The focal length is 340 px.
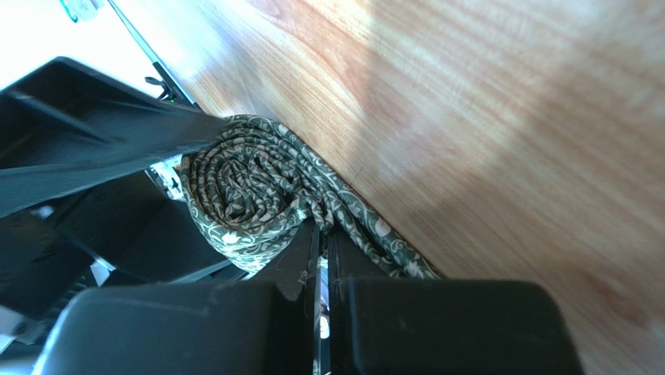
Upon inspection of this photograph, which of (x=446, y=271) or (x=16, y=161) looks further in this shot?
(x=16, y=161)

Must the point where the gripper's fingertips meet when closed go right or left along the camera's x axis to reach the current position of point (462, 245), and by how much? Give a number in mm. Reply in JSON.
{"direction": "right", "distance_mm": 30}

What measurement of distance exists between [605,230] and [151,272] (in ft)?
0.610

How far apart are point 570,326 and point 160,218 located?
0.646 ft

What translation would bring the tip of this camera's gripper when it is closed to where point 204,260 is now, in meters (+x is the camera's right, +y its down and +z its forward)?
(-0.062, 0.020, 0.020)

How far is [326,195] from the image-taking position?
0.383ft

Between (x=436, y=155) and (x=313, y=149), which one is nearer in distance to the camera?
(x=436, y=155)

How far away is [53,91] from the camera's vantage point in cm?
12.8

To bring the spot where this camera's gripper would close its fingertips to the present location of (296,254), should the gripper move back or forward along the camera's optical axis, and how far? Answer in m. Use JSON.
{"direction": "back", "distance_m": 0.051}

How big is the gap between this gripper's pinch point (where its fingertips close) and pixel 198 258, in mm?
72

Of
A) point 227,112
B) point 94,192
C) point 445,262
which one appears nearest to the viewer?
point 445,262

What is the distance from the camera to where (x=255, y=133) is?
138 millimetres

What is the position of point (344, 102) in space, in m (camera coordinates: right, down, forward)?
(0.004, -0.019, 0.079)

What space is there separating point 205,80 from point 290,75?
0.562 ft

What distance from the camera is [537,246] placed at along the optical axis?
5.4cm

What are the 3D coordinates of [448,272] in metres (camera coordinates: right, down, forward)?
(0.032, 0.024, 0.091)

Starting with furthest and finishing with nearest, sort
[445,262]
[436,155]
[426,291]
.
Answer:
[445,262] → [436,155] → [426,291]

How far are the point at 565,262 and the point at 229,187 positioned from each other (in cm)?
11.0

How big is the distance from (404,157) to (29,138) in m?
0.132

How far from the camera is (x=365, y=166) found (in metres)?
0.093

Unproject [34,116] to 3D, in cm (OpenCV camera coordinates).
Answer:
(-10.7, -2.5, 12.1)

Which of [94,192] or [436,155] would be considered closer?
[436,155]

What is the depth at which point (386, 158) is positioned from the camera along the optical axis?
0.257 feet

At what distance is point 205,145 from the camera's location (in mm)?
124

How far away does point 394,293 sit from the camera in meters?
0.034

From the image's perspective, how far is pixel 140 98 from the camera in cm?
12.5
